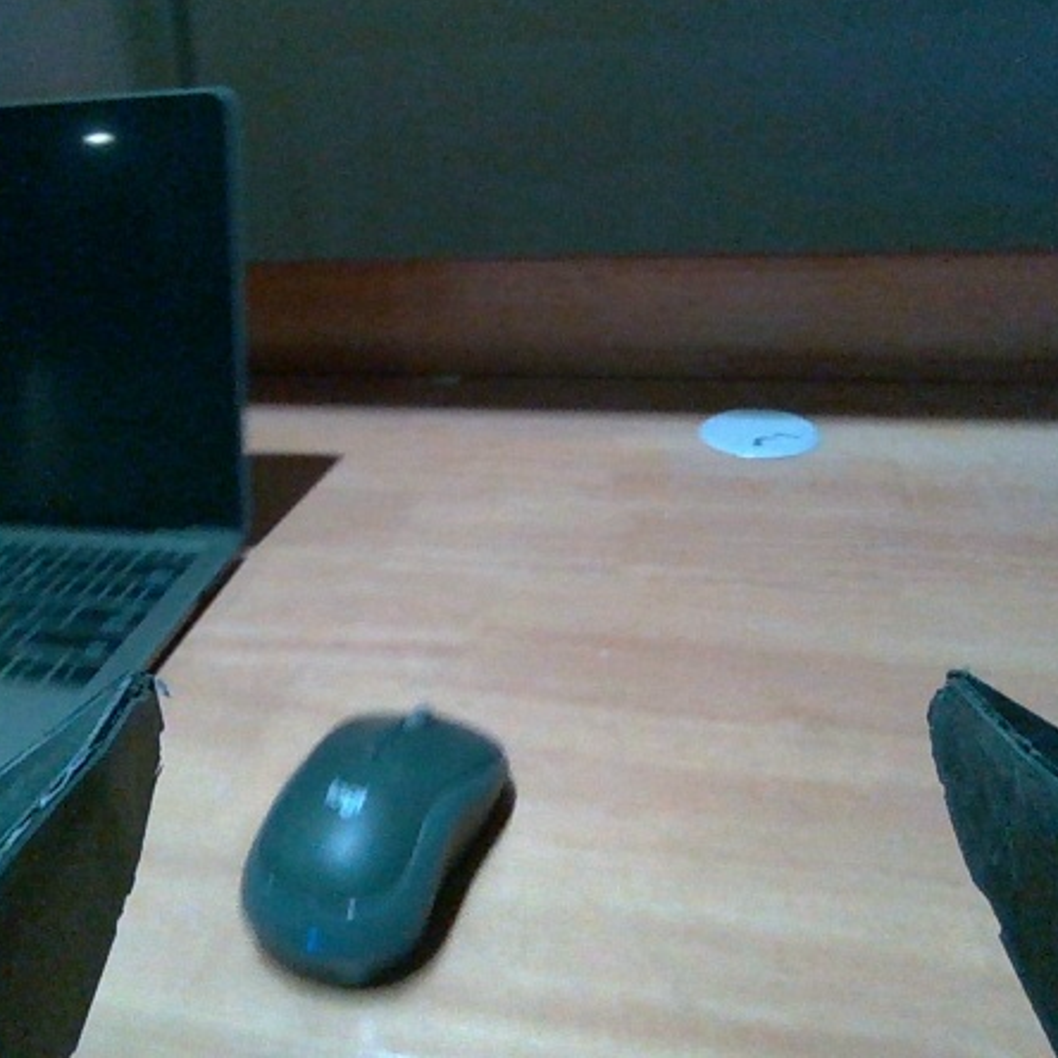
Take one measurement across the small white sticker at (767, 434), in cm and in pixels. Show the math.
Actual size ~ 6.9 cm
Edge pixels: (696, 434), (818, 434)
Apparent size = 818 - 696 = 122 px
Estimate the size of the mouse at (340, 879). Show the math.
Actual size ~ 8.2 cm
Edge pixels: (284, 968), (445, 717)
Apparent size = sqrt((445 - 284)**2 + (968 - 717)**2) = 298 px
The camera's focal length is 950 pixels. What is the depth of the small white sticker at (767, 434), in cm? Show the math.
Depth = focal length * actual size / apparent size = 950 * 6.9 / 122 = 53.7 cm
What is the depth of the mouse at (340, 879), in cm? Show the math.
Depth = focal length * actual size / apparent size = 950 * 8.2 / 298 = 26.1 cm
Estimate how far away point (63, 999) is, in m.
0.081
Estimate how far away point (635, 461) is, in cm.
53.4
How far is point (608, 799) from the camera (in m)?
0.302
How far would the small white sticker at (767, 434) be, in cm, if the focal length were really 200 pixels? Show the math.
Depth = focal length * actual size / apparent size = 200 * 6.9 / 122 = 11.3 cm
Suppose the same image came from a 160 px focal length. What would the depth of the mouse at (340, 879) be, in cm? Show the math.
Depth = focal length * actual size / apparent size = 160 * 8.2 / 298 = 4.4 cm
